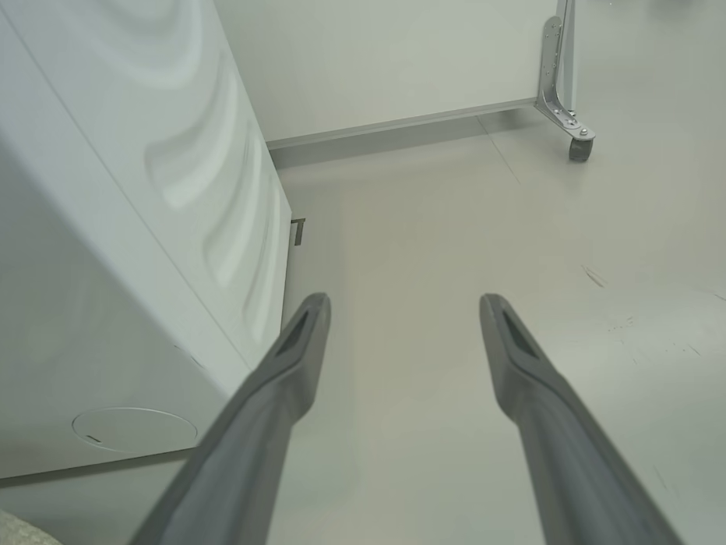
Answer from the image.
range delta the caster @ (581, 146) minus the washing machine @ (85, 224): 0.51m.
farther from camera (the spot at (282, 214) vs the spot at (705, 532)): The spot at (282, 214).
farther from camera (the spot at (113, 442) vs the spot at (526, 244)): The spot at (526, 244).
